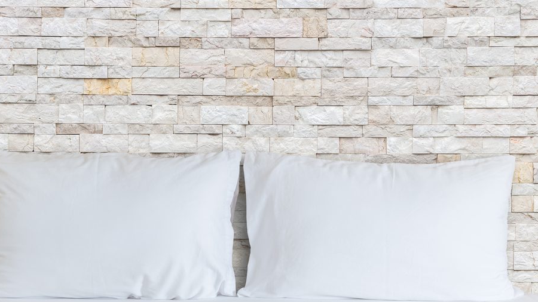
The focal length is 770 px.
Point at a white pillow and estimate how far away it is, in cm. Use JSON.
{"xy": [378, 229], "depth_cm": 196.6}
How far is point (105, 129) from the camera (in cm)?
220.2
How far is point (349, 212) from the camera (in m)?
1.979
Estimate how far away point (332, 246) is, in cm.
197.1
